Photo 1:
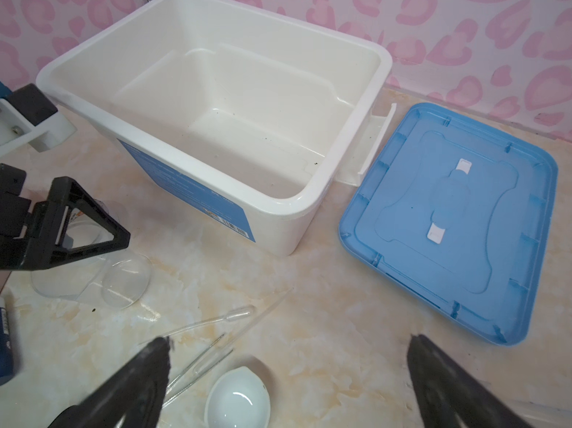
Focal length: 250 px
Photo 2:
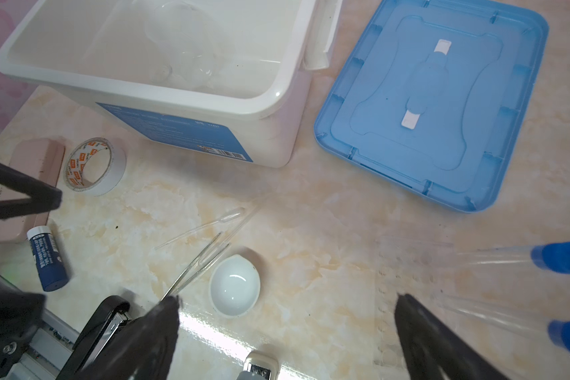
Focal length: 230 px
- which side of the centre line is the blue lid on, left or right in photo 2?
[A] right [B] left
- A
